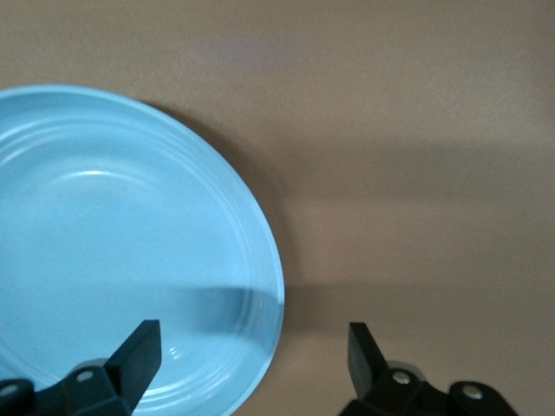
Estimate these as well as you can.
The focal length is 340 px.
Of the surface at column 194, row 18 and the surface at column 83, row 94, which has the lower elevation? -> surface at column 194, row 18
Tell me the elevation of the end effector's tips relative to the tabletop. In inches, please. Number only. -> 1
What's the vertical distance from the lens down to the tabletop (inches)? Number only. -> 7
